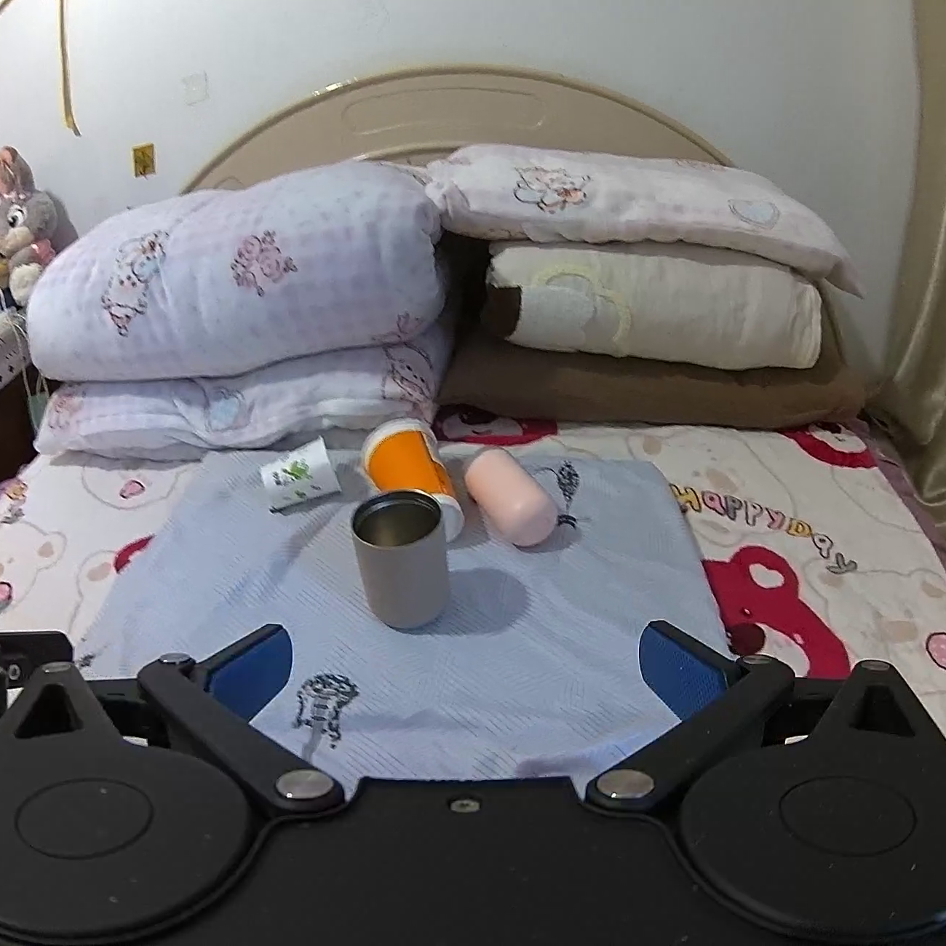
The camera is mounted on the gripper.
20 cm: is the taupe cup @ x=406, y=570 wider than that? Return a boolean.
false
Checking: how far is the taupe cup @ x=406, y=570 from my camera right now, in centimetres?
41.6 cm
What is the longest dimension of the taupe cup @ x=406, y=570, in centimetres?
11.6 cm
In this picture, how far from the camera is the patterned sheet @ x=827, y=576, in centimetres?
51.2 cm
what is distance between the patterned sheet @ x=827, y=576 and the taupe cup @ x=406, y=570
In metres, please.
0.467 m
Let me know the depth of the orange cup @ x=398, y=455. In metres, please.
0.565 m
